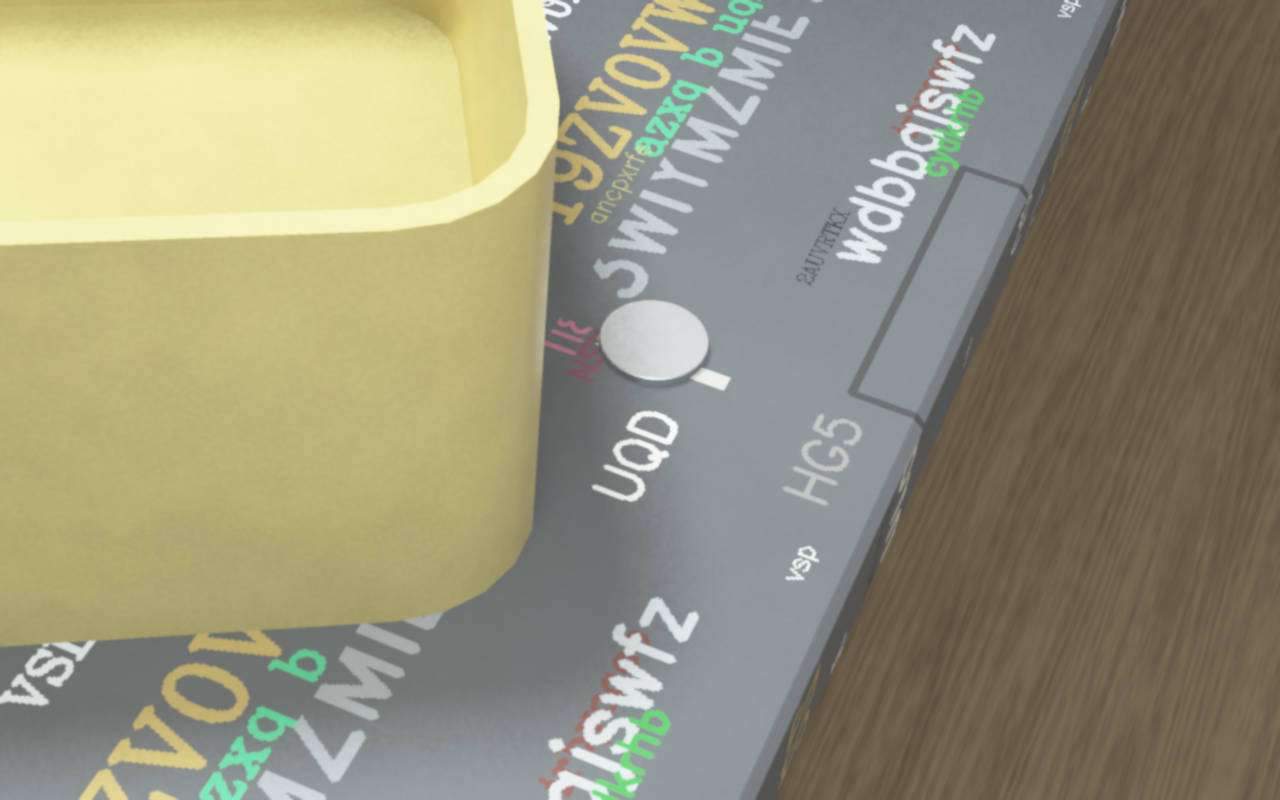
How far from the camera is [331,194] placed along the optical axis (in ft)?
1.305

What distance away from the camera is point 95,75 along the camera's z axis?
41.5cm

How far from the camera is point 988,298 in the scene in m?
0.413

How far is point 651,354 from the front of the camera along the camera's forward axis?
378mm

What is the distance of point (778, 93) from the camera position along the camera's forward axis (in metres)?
0.433

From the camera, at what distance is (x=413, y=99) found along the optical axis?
1.371 feet

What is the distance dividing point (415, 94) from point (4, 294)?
6.17 inches

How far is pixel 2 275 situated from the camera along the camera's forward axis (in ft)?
0.891

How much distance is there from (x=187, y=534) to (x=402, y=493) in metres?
0.032

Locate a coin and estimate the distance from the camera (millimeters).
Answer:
(653, 343), 379 millimeters

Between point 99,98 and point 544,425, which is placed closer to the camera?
point 544,425

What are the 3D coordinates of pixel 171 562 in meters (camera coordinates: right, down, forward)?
(-0.070, 0.024, 0.318)

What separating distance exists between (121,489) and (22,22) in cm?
15.6

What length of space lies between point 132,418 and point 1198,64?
128.9 cm

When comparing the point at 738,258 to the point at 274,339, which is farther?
the point at 738,258

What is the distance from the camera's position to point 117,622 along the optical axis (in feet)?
1.074

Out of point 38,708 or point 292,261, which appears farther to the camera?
point 38,708

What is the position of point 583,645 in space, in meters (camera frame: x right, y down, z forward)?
(-0.009, 0.039, 0.336)
